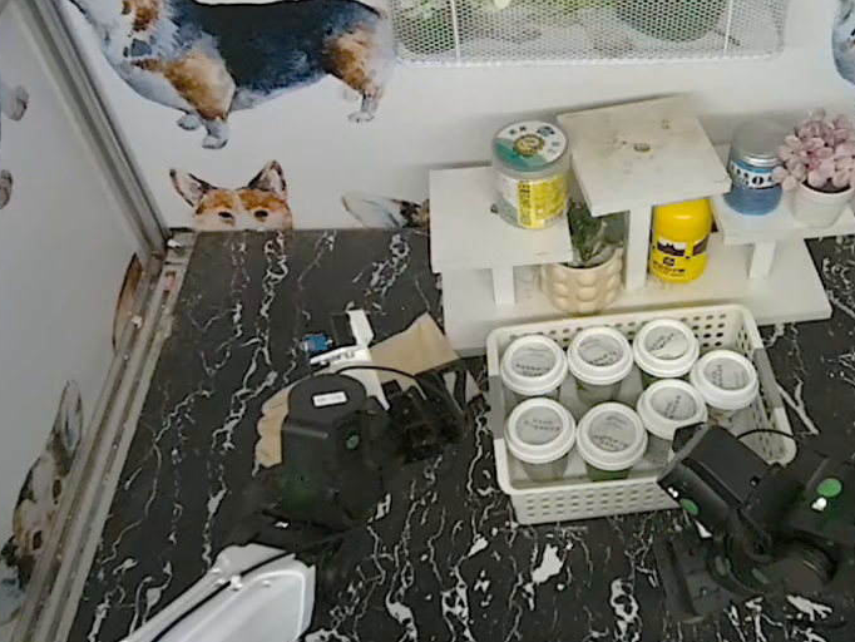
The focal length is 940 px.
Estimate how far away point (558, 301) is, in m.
1.120
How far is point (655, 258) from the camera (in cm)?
112.5
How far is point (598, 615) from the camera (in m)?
0.902
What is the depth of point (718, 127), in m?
1.013
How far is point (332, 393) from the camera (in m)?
0.689
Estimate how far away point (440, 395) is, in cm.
78.6
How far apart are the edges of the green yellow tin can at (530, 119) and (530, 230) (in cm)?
11.6
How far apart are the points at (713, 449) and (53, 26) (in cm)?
83.6
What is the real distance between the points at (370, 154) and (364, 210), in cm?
10.8
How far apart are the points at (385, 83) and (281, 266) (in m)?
0.279
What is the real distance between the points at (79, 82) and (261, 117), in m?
0.197
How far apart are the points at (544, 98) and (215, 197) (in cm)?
46.5
